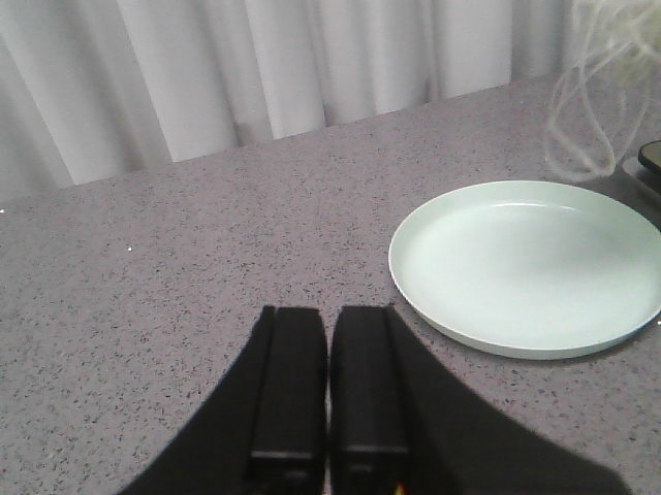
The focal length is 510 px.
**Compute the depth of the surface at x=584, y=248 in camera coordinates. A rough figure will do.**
Approximately 372 millimetres.

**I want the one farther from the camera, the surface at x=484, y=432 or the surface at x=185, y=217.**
The surface at x=185, y=217 is further.

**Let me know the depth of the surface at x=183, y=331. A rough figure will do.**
About 377 millimetres.

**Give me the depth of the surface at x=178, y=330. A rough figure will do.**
It's about 378 millimetres away.

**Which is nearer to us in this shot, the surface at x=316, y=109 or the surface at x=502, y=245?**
The surface at x=502, y=245 is in front.

